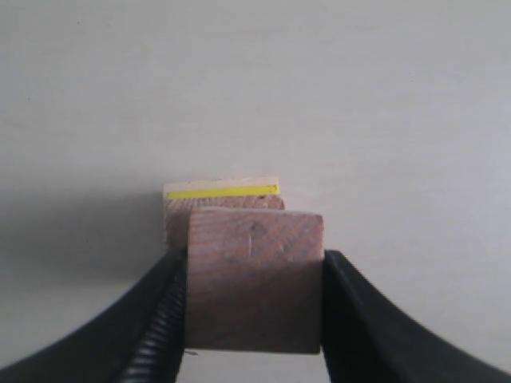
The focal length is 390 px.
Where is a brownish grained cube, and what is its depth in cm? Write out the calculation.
Pixel: (256, 258)
Endpoints: (187, 277), (321, 282)
Size in the image = √((321 - 187)² + (282 - 277)²) = 134 px
Real size ≈ 3.7 cm
Distance from the camera = focal length × real size / size in the image = 390 × 3.7 / 134 = 10.8 cm
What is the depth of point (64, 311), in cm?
32.5
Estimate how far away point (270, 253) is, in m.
0.108
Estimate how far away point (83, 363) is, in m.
0.063
